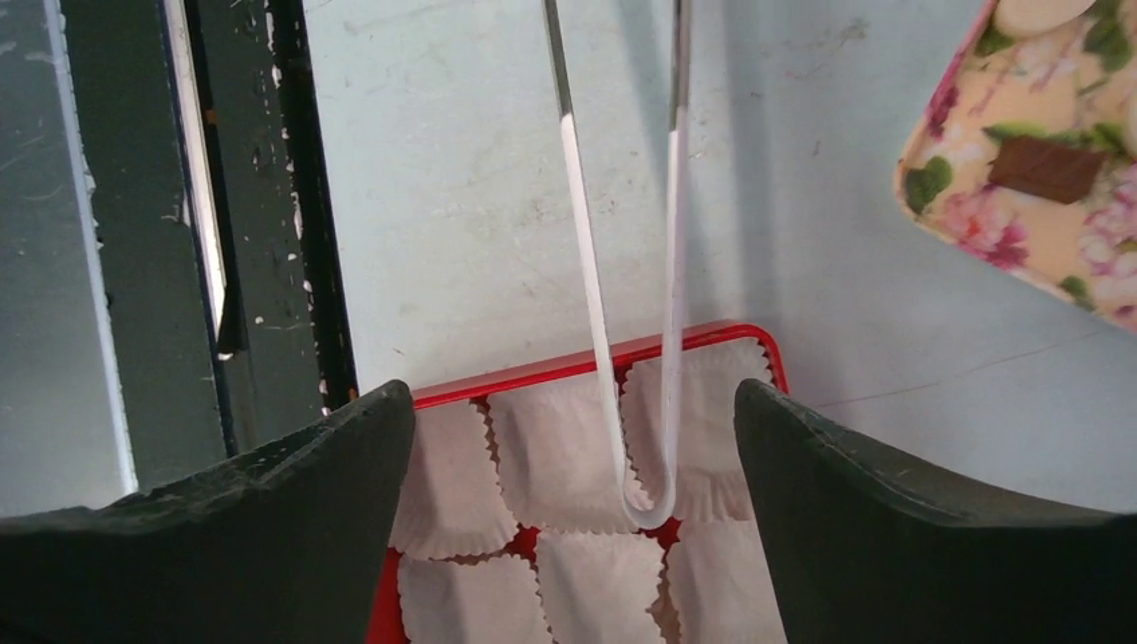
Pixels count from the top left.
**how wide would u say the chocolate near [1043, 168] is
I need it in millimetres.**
It measures about 22 millimetres.

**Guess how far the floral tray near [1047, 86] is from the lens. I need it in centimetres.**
About 25 centimetres from the camera.

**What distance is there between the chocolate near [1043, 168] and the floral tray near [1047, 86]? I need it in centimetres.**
4 centimetres or so.

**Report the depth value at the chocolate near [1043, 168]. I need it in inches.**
Its depth is about 10 inches.

